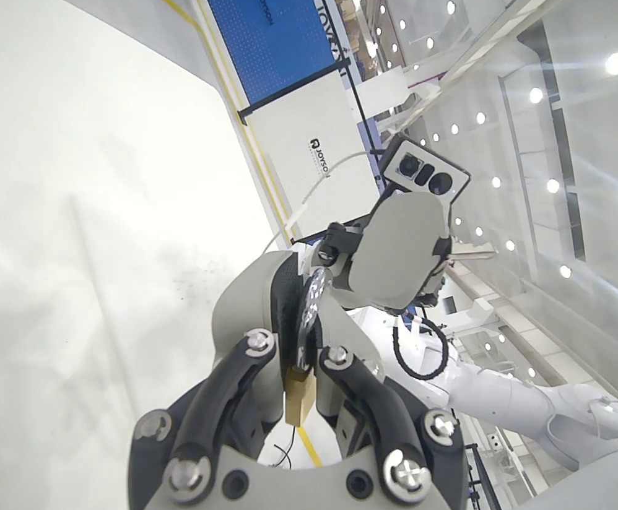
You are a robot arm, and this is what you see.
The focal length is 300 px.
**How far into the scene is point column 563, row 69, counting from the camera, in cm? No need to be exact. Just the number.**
374

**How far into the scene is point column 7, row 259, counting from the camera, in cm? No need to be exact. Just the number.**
18

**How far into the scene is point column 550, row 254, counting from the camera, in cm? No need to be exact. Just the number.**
478

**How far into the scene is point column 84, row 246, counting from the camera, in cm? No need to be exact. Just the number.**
23

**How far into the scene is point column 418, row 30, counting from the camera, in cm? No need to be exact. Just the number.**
568

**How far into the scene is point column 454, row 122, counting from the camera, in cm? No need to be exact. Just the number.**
615

